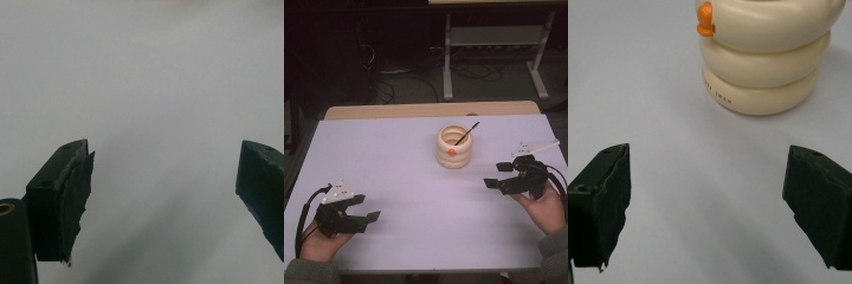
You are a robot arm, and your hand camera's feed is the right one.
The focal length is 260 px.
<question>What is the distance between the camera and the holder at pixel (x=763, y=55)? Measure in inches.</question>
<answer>7.2 inches.</answer>
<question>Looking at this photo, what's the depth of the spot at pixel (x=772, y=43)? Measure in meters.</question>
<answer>0.171 meters.</answer>
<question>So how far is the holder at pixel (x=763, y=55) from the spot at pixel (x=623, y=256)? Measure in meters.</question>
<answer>0.169 meters.</answer>
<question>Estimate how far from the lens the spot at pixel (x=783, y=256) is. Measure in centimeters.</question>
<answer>16.9 centimeters.</answer>
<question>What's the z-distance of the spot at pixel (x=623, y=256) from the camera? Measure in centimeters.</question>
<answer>17.4 centimeters.</answer>
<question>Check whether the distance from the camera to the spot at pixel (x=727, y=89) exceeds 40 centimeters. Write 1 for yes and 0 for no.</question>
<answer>0</answer>
